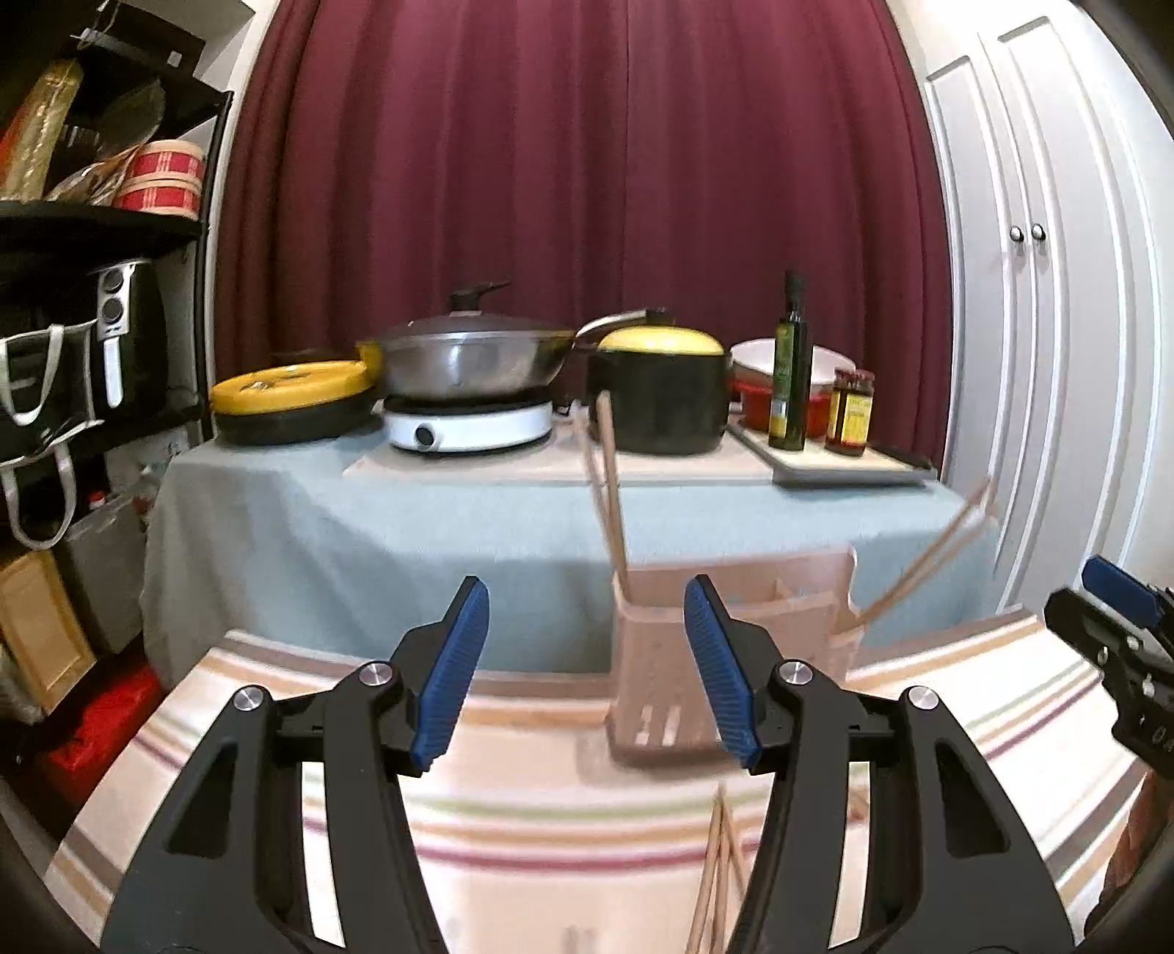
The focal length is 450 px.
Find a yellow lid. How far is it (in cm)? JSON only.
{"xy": [658, 339], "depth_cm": 59.0}
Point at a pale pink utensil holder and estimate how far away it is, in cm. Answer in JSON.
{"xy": [805, 577], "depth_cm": 30.9}
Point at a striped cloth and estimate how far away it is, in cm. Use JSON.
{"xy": [548, 849], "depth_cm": 21.3}
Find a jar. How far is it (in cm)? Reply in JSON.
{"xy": [850, 412], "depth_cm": 58.1}
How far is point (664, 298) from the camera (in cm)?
91.4
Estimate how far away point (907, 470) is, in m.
0.55
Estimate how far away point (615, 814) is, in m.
0.24
